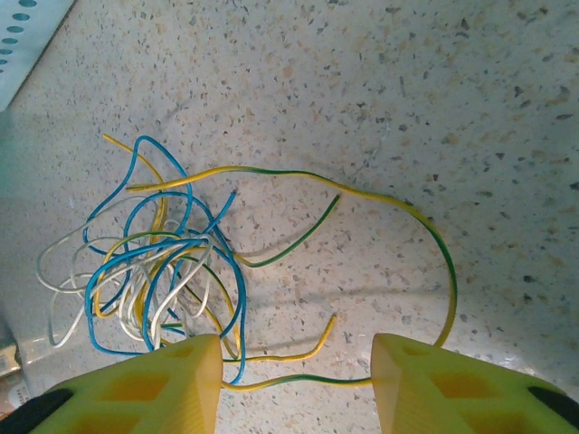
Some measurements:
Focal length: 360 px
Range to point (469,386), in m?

0.071 m

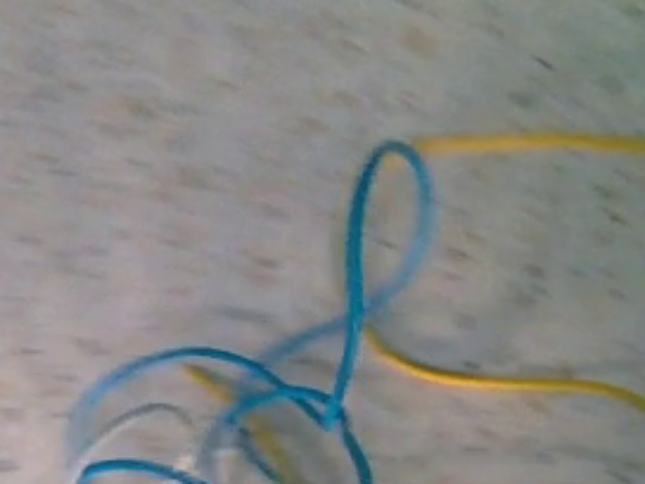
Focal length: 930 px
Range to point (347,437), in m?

0.179 m

